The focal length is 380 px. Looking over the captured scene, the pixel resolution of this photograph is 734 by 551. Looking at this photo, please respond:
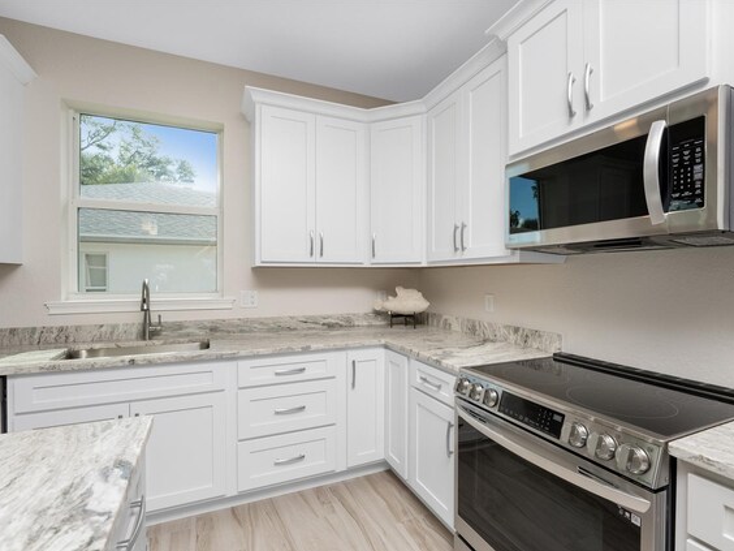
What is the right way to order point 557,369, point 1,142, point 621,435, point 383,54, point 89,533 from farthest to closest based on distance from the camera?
point 383,54 → point 1,142 → point 557,369 → point 621,435 → point 89,533

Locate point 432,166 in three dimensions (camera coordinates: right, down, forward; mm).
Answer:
(424, -708, 2492)

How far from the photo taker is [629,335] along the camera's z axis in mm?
1673

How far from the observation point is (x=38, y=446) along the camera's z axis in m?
0.87

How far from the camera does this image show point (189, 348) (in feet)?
7.96

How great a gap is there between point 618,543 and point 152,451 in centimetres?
196

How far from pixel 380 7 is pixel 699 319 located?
2064 millimetres

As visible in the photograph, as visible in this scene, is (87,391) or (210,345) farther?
(210,345)

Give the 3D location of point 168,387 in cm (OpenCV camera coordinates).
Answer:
(-101, 57, 195)

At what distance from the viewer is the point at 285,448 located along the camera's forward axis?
2213 mm

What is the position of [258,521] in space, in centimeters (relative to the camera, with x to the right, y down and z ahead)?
(-57, 129, 202)

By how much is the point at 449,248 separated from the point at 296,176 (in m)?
1.10

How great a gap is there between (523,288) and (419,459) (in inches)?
43.7

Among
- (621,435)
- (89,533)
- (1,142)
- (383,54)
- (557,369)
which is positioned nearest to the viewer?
(89,533)

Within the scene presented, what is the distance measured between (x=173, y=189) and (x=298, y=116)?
102cm

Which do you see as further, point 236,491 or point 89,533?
point 236,491

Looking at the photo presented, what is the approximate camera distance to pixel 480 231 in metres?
2.04

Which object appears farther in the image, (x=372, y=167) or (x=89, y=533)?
(x=372, y=167)

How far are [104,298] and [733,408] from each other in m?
3.05

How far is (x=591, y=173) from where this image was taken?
54.4 inches

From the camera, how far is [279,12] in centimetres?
211

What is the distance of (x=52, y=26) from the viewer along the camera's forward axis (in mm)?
2265

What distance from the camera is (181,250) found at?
2.68m
